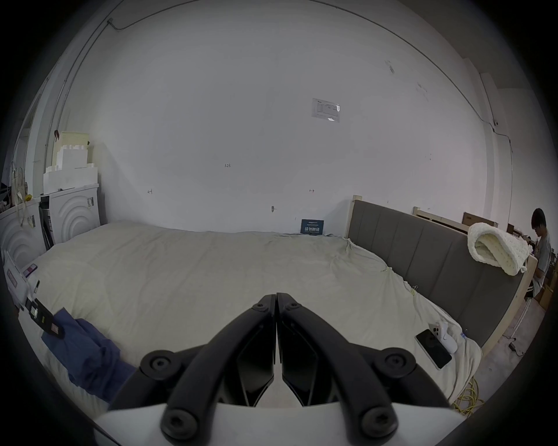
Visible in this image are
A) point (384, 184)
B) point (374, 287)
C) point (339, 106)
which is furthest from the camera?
point (384, 184)

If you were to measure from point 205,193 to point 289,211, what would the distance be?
61.9cm

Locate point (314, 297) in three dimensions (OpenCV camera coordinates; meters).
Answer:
(0.121, 0.254, 0.523)

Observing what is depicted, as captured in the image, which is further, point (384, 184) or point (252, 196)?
point (384, 184)

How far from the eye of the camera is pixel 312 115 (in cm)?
102.7

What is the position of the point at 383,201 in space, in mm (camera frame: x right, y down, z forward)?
(920, -194, 1263)

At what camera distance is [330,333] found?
61 mm

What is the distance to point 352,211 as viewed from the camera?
1.129 metres

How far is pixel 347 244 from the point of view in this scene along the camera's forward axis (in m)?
0.989

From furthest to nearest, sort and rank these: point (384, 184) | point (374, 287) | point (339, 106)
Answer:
point (384, 184), point (339, 106), point (374, 287)

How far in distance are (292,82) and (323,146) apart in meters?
0.567

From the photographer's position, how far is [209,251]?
0.800 metres

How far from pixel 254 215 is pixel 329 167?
0.660 metres

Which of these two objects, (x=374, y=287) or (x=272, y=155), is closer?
(x=374, y=287)

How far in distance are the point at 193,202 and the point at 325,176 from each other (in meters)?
0.993

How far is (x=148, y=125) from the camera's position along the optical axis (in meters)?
0.881

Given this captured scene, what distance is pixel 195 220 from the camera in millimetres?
1128

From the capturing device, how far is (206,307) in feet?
1.406

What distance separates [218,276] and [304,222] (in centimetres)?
79.2

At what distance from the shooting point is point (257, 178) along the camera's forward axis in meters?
1.111

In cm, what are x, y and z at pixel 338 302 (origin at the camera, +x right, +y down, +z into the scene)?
(20.1, 26.8, 49.5)

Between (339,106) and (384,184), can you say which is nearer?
(339,106)

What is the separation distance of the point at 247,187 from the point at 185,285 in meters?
0.783
